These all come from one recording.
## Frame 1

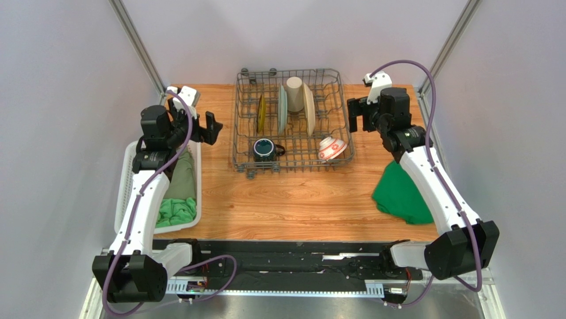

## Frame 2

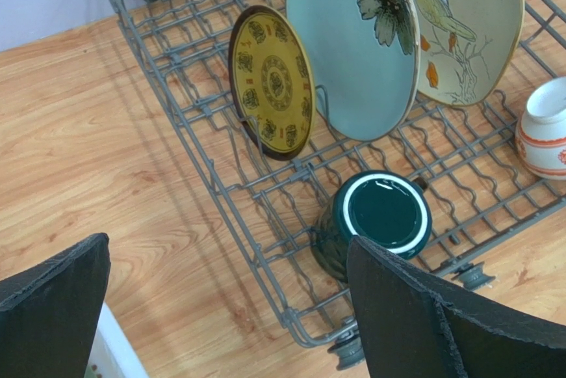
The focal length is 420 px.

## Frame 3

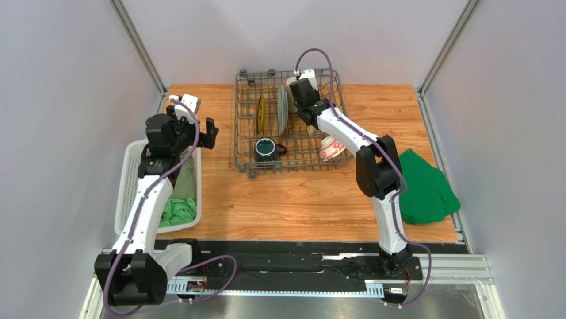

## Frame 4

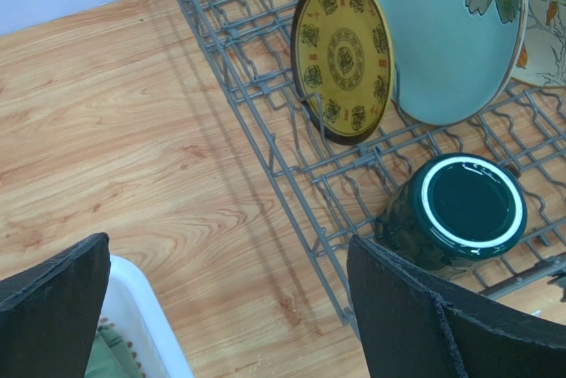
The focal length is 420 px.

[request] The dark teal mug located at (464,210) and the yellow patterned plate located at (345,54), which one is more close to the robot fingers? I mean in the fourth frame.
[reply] dark teal mug
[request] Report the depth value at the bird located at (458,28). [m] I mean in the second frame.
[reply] 0.411
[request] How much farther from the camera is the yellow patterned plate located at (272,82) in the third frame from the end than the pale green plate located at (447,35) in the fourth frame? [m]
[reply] 0.080
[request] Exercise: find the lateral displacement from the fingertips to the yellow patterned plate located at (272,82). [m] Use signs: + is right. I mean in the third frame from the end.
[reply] 0.042
